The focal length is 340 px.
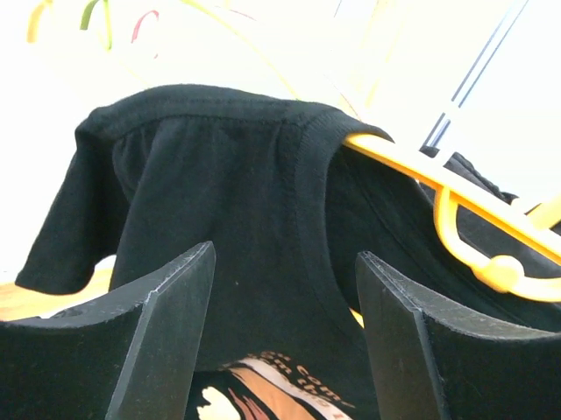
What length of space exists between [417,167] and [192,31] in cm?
44.3

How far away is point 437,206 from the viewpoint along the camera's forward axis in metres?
0.123

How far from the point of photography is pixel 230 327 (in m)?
0.198

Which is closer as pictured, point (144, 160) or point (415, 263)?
point (415, 263)

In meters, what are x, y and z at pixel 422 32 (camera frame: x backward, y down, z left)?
(-0.621, -0.331, -0.251)

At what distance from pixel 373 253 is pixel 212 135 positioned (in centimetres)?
8.8

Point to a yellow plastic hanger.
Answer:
(413, 166)

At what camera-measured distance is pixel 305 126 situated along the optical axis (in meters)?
0.127

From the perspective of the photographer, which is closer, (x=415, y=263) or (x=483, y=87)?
(x=415, y=263)

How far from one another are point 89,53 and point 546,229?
0.496 m

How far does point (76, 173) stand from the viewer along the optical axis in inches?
7.84

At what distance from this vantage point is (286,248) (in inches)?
6.08

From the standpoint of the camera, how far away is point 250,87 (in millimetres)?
549

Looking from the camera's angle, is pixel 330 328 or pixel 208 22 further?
pixel 208 22

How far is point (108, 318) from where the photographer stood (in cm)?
6.7

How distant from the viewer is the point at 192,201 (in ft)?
0.541

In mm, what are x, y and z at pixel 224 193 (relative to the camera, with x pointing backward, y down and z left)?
(-160, -9, 28)

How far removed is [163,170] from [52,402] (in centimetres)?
12.2
